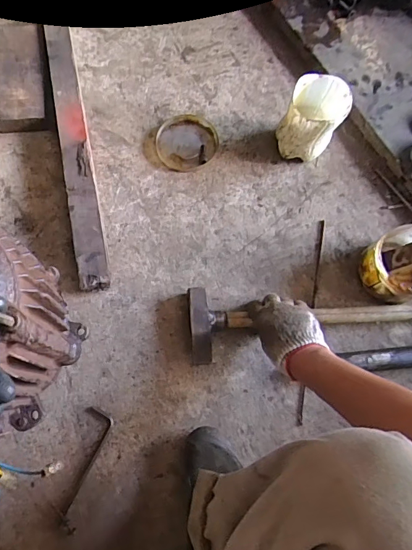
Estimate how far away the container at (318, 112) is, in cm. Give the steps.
Endpoints: (332, 75), (296, 159)
Real size ≈ 16.3 cm
Size in the image = sqrt((332 - 296)^2 + (159 - 75)^2) = 91 px
Focal length ≈ 410 px
Depth = focal length * real size / size in the image = 410 * 16.3 / 91 = 73.4 cm
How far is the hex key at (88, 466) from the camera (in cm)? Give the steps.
Endpoints: (90, 406), (67, 516)
Real size ≈ 17.3 cm
Size in the image = sqrt((90 - 67)^2 + (516 - 406)^2) = 112 px
Depth = focal length * real size / size in the image = 410 * 17.3 / 112 = 63.3 cm
